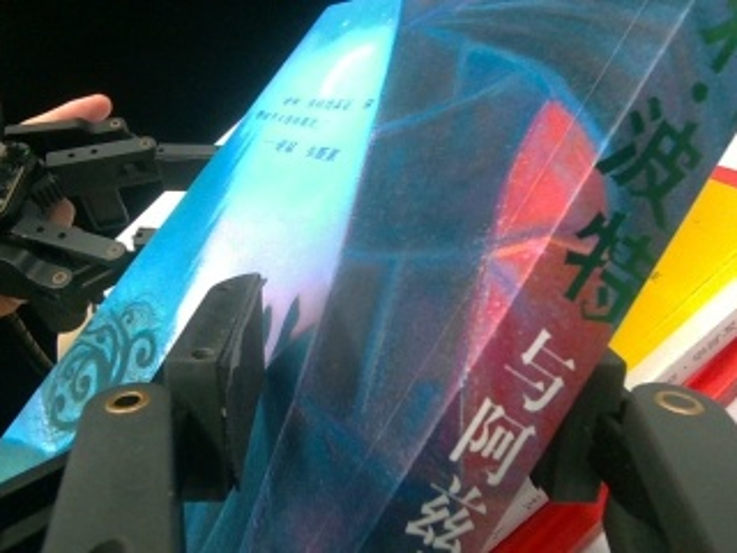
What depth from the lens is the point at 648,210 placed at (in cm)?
8.2

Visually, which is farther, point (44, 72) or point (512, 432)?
point (44, 72)

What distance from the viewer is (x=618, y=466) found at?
7.0cm

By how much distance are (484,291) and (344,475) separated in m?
0.041

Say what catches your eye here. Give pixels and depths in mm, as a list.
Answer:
- yellow book [722, 252]: 122 mm

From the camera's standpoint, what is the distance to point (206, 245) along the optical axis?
0.161m

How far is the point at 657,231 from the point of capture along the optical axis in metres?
0.083

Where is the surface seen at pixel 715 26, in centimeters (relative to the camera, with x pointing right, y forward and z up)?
(5.0, 7.7, 3.6)

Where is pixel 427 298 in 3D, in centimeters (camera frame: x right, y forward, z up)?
(1.0, 9.3, -0.4)

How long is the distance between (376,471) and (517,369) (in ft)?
0.096

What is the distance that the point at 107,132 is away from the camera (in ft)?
0.750

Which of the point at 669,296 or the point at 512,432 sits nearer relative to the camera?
the point at 512,432

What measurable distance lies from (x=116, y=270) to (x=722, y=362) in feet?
0.649

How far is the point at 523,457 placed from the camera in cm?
8.7

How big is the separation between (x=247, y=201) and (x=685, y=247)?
0.122 meters

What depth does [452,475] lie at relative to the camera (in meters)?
0.084

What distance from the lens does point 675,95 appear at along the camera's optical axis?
0.078 m

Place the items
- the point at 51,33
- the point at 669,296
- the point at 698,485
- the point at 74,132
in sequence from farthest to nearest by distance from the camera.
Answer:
the point at 51,33, the point at 74,132, the point at 669,296, the point at 698,485
